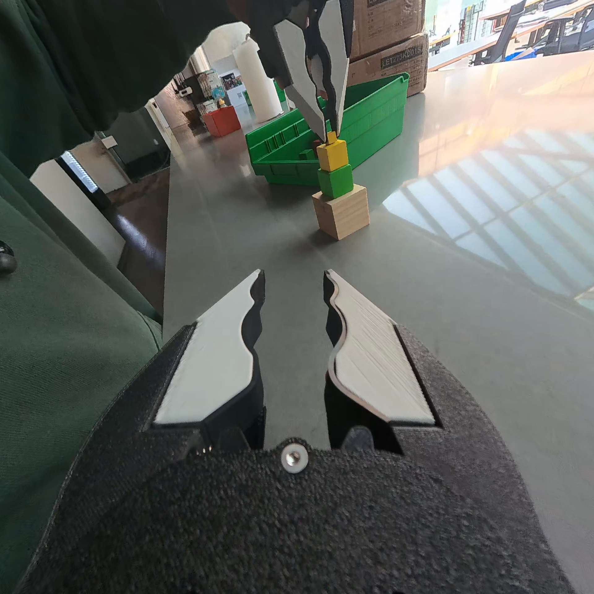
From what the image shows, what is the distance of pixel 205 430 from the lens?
0.062m

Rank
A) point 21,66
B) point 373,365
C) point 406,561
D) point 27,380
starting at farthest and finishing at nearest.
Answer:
1. point 21,66
2. point 27,380
3. point 373,365
4. point 406,561

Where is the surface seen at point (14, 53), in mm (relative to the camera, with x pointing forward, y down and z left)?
(229, -223, 260)

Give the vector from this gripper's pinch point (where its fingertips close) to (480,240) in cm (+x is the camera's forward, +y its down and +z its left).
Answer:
(10.4, -4.4, -18.9)

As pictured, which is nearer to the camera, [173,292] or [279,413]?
[279,413]

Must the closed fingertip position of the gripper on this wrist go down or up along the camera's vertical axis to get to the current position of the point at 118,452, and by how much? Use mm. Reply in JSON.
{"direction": "down", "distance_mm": 49}

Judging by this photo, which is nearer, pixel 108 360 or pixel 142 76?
pixel 108 360

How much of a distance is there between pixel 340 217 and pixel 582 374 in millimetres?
248

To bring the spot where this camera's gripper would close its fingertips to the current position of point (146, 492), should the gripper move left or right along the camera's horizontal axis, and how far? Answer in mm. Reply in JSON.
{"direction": "left", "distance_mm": 28}

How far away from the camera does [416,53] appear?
70.4 centimetres

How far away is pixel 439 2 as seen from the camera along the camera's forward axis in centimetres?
442.3

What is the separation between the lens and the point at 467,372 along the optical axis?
0.172m

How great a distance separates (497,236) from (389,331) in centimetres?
24.8

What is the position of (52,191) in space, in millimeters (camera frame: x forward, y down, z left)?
(2610, -1103, 2561)

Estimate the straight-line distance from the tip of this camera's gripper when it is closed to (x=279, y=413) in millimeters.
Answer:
110

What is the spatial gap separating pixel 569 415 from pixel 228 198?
2.051 ft

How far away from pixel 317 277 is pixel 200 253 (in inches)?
9.24

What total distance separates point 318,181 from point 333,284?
398mm

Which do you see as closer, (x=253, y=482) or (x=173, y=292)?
(x=253, y=482)

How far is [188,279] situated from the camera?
372 mm

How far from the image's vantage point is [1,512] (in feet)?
0.405

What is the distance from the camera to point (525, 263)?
0.221 m

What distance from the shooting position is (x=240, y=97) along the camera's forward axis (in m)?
2.484

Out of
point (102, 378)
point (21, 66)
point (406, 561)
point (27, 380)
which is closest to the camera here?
point (406, 561)

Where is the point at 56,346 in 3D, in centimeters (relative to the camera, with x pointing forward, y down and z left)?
(16.9, 3.4, 16.4)

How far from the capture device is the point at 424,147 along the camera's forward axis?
468 mm

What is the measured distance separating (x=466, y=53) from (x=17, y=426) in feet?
13.891
